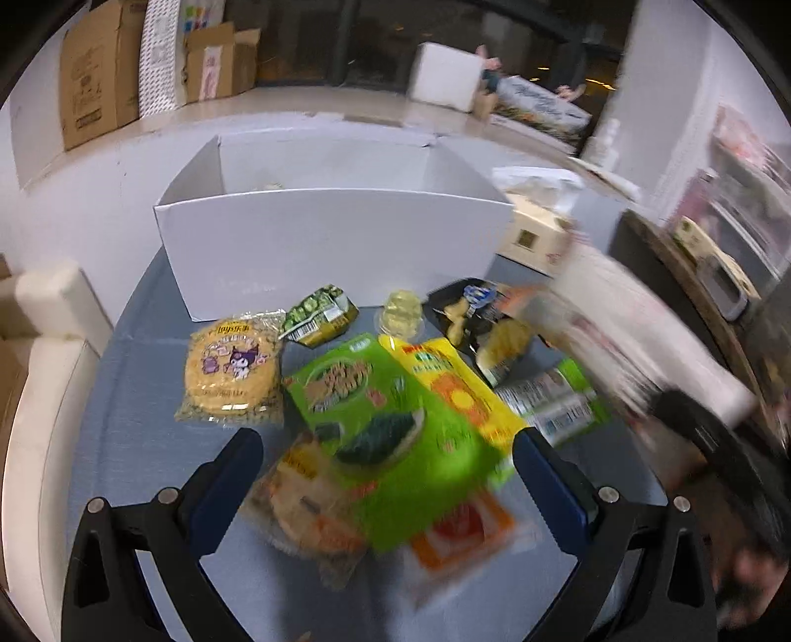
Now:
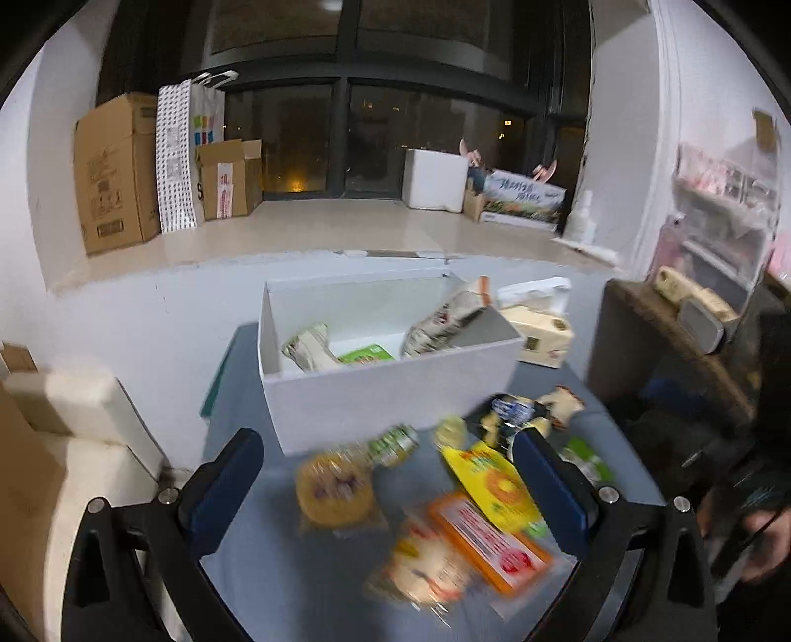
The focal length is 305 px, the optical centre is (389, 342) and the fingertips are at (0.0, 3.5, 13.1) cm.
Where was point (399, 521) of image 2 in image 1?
[302, 420]
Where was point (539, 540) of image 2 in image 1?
[500, 492]
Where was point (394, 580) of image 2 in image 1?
[271, 503]
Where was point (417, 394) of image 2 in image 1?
[362, 251]
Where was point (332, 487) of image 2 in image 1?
[225, 359]
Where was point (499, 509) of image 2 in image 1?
[445, 428]
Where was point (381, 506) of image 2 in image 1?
[283, 393]
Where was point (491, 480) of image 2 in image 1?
[441, 386]
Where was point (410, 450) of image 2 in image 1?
[338, 324]
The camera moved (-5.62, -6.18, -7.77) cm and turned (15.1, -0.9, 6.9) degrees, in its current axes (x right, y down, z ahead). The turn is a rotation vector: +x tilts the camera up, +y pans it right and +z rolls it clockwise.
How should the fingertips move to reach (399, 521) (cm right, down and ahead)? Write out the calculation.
Match in image 1: (302, 420)
Lens distortion: significant, but it mostly cancels in the depth
With the camera's turn undone = (302, 420) rotated by (-15.1, 0.9, -6.9) degrees = (314, 525)
Parallax in x = 314 − 399 = -85 px
Pixels from centre = 314 − 389 = -75 px
Depth = (focal length × move right − pixels from centre × move ahead) ÷ parallax = (305 × (-5.62) − (-75) × (-7.77)) ÷ (-85) = (-1714.1 − 582.75) ÷ (-85) = -2296.85 ÷ (-85) = 27.0 cm
Right of the camera ≈ 1.0 cm
Down from the camera ≈ 18.1 cm
From the fingertips = (right, down, depth) − fingertips = (1.0, 18.1, 27.0) − (0.0, 3.5, 13.1) = (1.0, 14.6, 13.9) cm
Between the fingers? no
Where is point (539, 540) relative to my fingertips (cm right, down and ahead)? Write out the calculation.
Match in image 1: (500, 492)
Lens distortion: too large to triangulate
Estimated depth ≈ 23.8 cm
Right of the camera ≈ 15.6 cm
Down from the camera ≈ 20.5 cm
From the fingertips = (right, down, depth) − fingertips = (15.6, 20.5, 23.8) − (0.0, 3.5, 13.1) = (15.6, 17.0, 10.7) cm
Between the fingers? no
